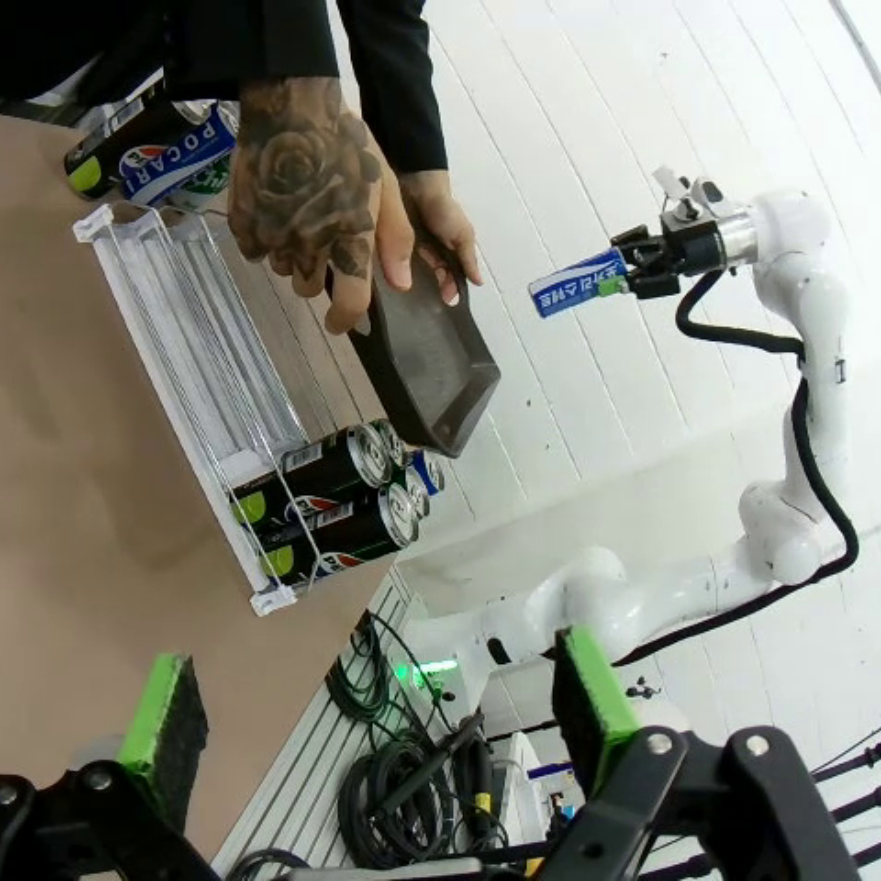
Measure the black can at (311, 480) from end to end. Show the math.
True size: about 13.9 cm
Opposite edges: (234, 513), (384, 450)
Size in the image = sqrt((384 - 234)^2 + (513 - 450)^2) = 163 px
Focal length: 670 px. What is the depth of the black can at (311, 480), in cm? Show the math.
Depth = focal length * true size / size in the image = 670 * 13.9 / 163 = 57.1 cm
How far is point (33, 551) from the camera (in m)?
0.368
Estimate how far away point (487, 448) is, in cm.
218.8
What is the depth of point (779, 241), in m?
0.736
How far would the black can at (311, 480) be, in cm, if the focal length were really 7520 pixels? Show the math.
Depth = focal length * true size / size in the image = 7520 * 13.9 / 163 = 641.3 cm
